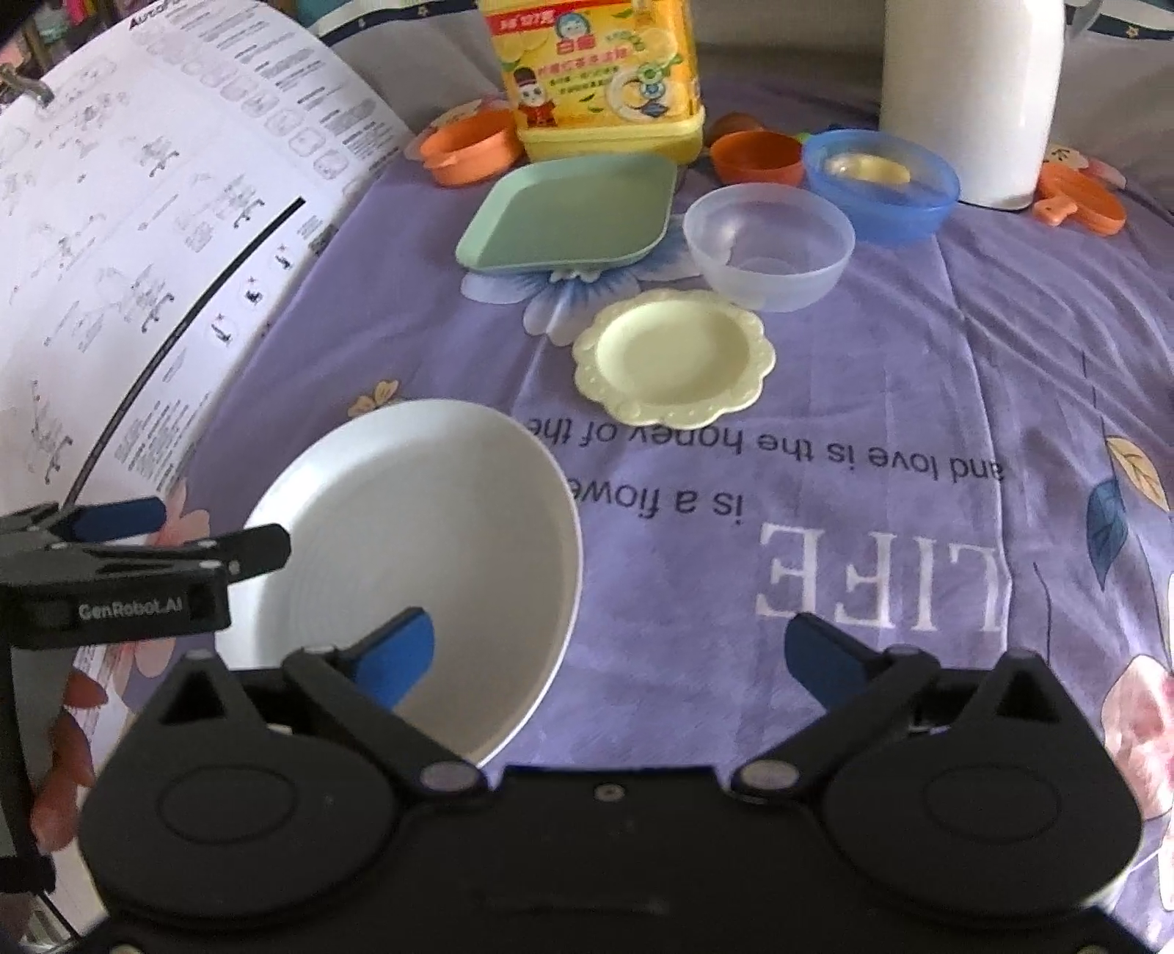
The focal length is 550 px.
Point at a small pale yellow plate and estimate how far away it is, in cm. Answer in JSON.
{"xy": [673, 357], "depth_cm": 26.9}
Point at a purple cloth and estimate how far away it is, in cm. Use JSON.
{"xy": [881, 353], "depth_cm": 25.0}
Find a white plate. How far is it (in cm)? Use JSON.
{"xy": [412, 544], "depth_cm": 23.0}
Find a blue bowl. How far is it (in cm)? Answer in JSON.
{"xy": [881, 184], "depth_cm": 32.0}
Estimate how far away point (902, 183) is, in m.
0.32
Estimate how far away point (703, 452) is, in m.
0.24
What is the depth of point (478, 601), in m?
0.21
